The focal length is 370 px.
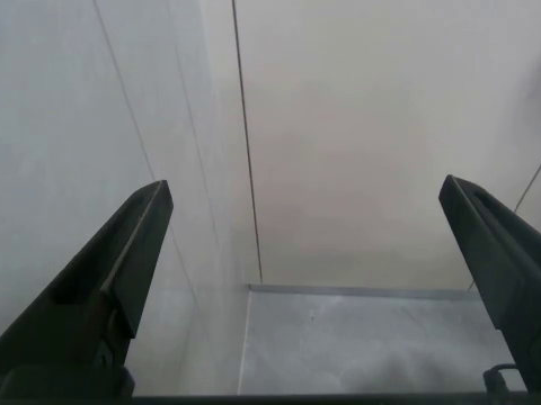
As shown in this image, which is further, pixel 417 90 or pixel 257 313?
pixel 257 313

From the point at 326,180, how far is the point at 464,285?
0.45 metres

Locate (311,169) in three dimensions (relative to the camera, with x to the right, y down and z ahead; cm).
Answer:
(7.4, -5.9, 66.0)

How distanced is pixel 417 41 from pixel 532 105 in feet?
0.73

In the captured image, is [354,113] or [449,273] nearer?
[354,113]

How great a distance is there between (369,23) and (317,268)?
547 mm

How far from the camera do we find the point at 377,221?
74.5cm

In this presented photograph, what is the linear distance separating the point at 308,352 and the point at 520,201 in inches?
20.02

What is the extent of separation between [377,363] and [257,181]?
430 millimetres

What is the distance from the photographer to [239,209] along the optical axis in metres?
0.73

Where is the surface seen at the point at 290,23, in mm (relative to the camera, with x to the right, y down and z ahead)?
(26, -239, 491)

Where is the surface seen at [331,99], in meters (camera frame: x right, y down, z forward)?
(0.094, -0.158, 0.564)

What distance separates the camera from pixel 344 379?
700mm

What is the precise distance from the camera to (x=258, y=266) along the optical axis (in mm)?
849

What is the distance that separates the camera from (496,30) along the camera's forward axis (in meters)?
0.48

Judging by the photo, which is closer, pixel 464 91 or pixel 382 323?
pixel 464 91

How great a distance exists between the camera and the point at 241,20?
489 mm

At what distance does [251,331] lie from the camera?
761 mm

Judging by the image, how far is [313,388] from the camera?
0.70 meters

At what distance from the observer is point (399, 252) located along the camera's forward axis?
0.81 metres

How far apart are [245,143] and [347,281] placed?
0.46 metres
